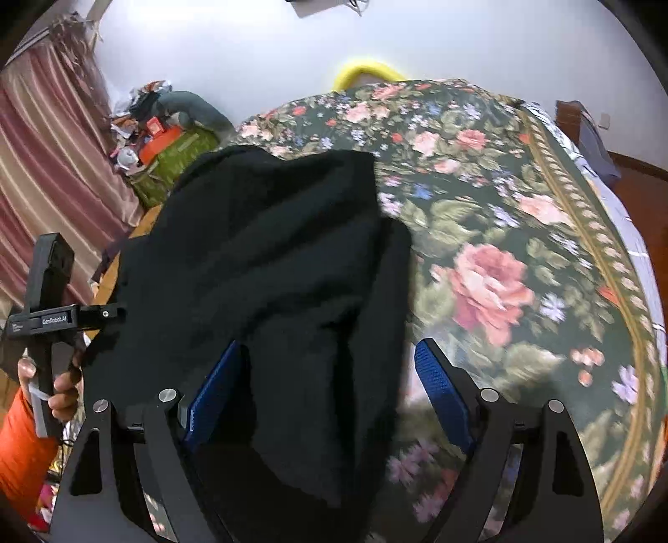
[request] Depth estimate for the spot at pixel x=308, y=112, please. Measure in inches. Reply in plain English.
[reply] Maybe 17.9 in.
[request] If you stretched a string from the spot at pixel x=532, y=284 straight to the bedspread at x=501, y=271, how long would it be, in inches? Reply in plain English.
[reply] The distance is about 0.8 in.
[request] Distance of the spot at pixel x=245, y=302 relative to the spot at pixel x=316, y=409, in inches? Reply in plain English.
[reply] Roughly 2.5 in in a straight line.
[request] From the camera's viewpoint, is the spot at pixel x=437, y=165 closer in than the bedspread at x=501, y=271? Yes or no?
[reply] No
